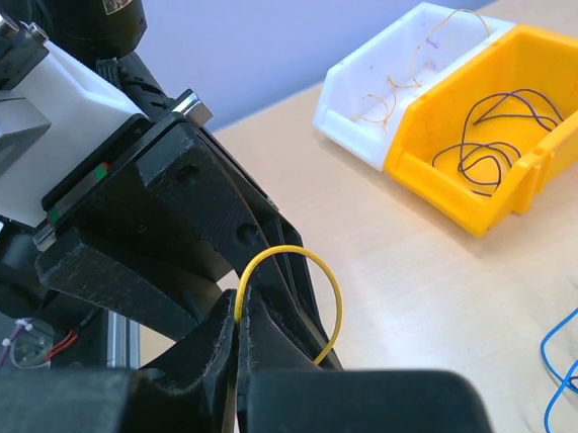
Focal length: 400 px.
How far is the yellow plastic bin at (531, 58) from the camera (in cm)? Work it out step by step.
Physical size ≈ 12.5 cm
Edges: (451, 76), (556, 175)
Size in pixels = √((556 - 451)² + (175 - 76)²) = 144 px
Distance = focal length · physical size / size in pixels = 400 · 12.5 / 144 = 34.7 cm
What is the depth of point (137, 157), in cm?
13.0
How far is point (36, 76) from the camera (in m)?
0.11
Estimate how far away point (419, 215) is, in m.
0.38
